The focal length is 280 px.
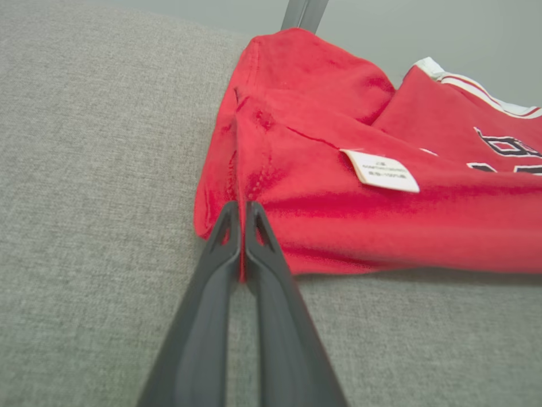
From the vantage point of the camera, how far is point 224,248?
0.081m

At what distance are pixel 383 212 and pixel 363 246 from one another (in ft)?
0.098

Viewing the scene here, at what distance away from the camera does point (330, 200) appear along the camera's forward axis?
141 mm

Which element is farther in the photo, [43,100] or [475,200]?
[475,200]

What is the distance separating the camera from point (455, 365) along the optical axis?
0.119 m

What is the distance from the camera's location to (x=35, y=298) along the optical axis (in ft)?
0.278

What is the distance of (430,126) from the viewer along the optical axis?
224mm

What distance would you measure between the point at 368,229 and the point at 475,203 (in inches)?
3.09

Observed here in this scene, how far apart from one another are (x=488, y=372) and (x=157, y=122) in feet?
0.630

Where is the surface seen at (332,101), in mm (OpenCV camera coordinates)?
(45, -75, 209)

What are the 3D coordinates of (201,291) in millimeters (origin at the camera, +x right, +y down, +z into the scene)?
(-17, 21, 67)

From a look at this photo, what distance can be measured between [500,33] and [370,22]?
27.0 cm

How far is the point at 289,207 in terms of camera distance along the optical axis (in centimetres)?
13.4

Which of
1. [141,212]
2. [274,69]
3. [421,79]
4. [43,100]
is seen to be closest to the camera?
[141,212]

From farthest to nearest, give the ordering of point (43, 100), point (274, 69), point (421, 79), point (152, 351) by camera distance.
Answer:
point (421, 79)
point (274, 69)
point (43, 100)
point (152, 351)

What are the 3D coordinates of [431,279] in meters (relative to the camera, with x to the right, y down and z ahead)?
(0.074, 0.035, 0.140)

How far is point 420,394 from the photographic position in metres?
0.109

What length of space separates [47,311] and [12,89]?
133 mm

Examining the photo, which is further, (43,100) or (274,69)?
(274,69)

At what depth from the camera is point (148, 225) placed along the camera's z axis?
113 mm

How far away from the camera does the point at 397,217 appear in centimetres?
15.0
